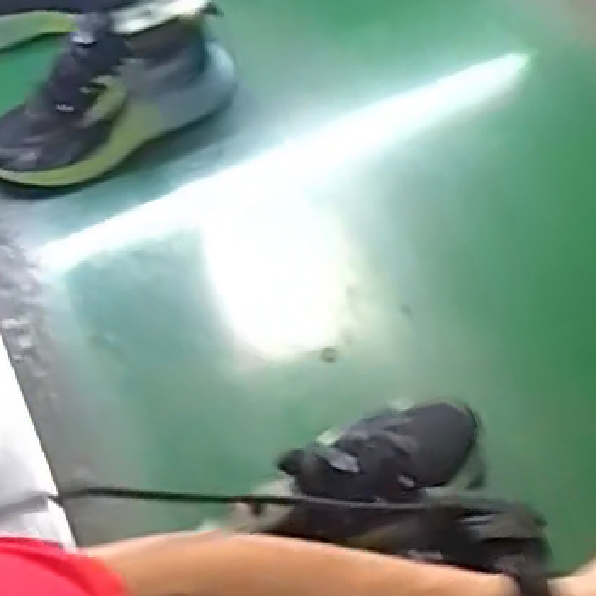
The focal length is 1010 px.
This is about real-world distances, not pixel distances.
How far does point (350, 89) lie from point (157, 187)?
0.812 feet

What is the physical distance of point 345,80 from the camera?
3.674 ft

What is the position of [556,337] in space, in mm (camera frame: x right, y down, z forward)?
(352, 53, 1395)

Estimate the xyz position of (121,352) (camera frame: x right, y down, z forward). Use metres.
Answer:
(-0.166, 0.051, 0.935)

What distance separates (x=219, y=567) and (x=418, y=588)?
0.096 meters

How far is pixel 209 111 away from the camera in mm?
1084

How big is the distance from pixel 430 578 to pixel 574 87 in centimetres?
85.9

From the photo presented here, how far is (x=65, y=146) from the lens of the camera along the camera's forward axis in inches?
39.83

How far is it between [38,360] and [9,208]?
21.6cm

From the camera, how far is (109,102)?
1002mm

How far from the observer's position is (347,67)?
3.631 feet

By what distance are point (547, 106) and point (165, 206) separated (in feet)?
1.774

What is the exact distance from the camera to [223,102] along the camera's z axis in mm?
1086

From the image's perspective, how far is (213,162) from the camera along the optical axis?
1.068m

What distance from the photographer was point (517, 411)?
145.2cm

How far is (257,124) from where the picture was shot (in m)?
1.070

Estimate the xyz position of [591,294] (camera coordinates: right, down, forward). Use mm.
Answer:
(385, -4, 1341)
